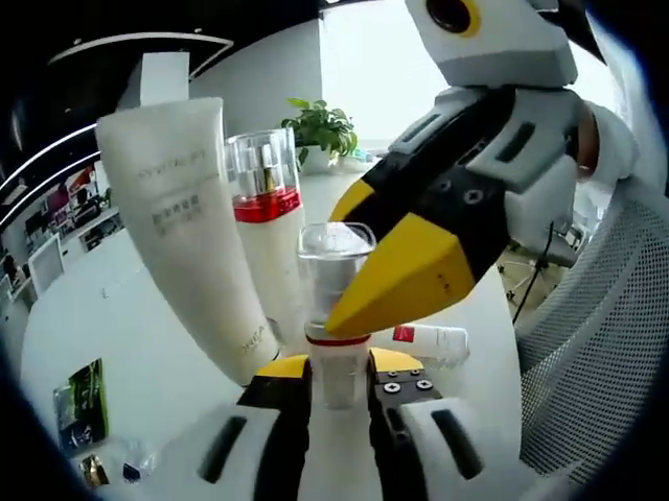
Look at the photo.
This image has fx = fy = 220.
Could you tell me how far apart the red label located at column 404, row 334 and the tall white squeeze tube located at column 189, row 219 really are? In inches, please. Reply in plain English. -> The distance is about 5.8 in.
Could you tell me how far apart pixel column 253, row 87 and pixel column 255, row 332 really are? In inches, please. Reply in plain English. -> The distance is about 126.9 in.
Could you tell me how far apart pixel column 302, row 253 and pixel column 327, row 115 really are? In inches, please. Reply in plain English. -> The distance is about 38.0 in.
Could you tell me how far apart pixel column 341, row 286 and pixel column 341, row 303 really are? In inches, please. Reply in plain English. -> The distance is about 0.3 in.
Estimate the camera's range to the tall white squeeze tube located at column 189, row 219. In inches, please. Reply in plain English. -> 2.8 in, roughly.
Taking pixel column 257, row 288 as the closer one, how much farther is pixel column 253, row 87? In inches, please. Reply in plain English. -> By about 80.7 in.
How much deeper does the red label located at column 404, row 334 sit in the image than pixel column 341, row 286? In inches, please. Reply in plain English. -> 2.9 in behind.
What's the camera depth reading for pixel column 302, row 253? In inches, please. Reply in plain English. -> It's roughly 2.8 in from the lens.
